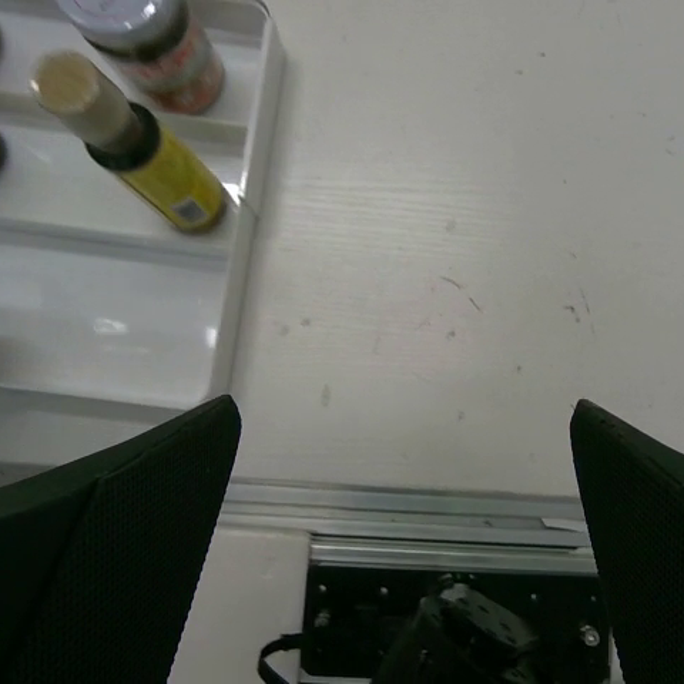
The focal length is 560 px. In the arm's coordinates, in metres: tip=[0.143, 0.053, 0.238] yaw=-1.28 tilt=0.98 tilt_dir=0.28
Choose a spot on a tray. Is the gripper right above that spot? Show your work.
Tray: at (99, 302)
Going straight down, the gripper lands at: (409, 406)
Gap right in the picture ≈ -0.209 m
Gap up in the picture ≈ 0.068 m
Picture right, in the arm's axes = (cos(yaw), sin(yaw)) = (cos(-1.28), sin(-1.28)) = (0.287, -0.958)
Picture up, in the arm's axes = (-sin(yaw), cos(yaw)) = (0.958, 0.287)
Move = gap right × picture right + gap up × picture up = -0.209 × (0.287, -0.958) + 0.068 × (0.958, 0.287) = (0.005, 0.220) m
New position = tip + move = (0.143, 0.053) + (0.005, 0.220) = (0.148, 0.273) m
Distance to move = √(0.005² + 0.220²) = 0.220 m
Lined up (within 0.02 m)? 0.220 ≥ 0.02, so no
